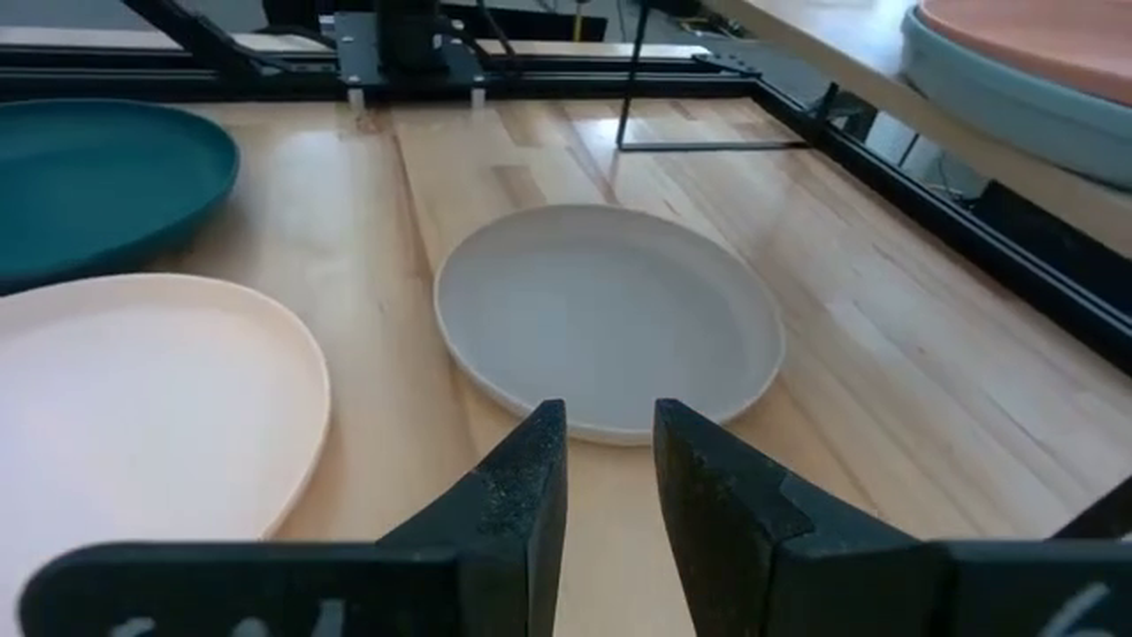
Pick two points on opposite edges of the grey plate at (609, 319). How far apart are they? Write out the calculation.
True size ≈ 19.1 cm
Edge pixels: (447, 258), (769, 389)
Size in pixels = √((769 − 447)² + (389 − 258)²) = 348 px
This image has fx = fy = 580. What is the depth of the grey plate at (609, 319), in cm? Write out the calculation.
Depth = focal length × true size / size in pixels = 580 × 19.1 / 348 = 31.8 cm
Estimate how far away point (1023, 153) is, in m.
0.179
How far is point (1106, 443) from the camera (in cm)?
30.7
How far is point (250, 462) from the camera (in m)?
0.231
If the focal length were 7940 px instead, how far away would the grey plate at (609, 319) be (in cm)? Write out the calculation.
Depth = focal length × true size / size in pixels = 7940 × 19.1 / 348 = 435.8 cm
